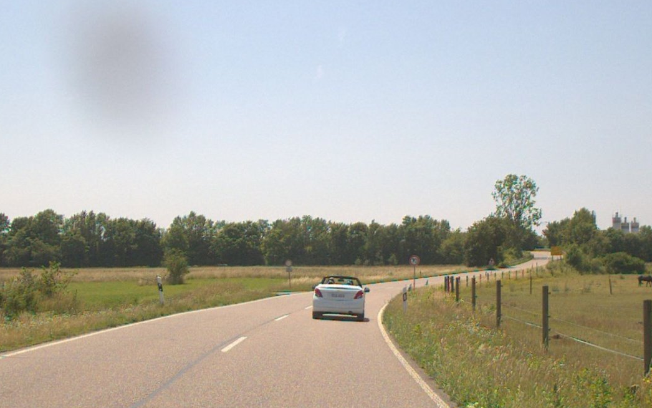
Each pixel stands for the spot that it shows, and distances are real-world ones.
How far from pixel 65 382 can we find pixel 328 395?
3397 millimetres

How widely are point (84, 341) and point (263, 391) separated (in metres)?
8.36

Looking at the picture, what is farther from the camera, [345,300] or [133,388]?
[345,300]

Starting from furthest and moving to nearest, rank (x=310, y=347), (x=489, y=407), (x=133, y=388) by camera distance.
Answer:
(x=310, y=347) → (x=133, y=388) → (x=489, y=407)

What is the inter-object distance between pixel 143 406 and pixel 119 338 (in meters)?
10.0

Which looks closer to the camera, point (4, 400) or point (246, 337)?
point (4, 400)

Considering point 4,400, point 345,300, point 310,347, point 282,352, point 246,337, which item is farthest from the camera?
point 345,300

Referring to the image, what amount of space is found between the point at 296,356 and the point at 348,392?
511 cm

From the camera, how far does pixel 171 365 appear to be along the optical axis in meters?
15.2

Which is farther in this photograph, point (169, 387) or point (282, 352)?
point (282, 352)

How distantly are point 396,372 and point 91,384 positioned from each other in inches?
184

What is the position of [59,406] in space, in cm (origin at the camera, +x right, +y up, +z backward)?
(-285, -206, -1059)

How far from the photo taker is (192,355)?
17.2 meters

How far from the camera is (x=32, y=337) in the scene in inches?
730

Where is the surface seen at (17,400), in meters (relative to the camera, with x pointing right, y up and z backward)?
(-3.41, -2.07, -10.96)

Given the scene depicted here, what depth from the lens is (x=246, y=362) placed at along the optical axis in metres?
16.2

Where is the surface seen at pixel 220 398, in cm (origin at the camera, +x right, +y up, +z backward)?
(-123, -215, -1155)

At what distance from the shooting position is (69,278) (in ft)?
129

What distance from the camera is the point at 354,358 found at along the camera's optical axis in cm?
1734

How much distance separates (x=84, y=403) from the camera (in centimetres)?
1089

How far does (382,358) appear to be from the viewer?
17.5 metres

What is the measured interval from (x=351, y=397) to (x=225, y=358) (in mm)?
5202

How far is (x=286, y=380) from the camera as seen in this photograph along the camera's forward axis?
44.2ft
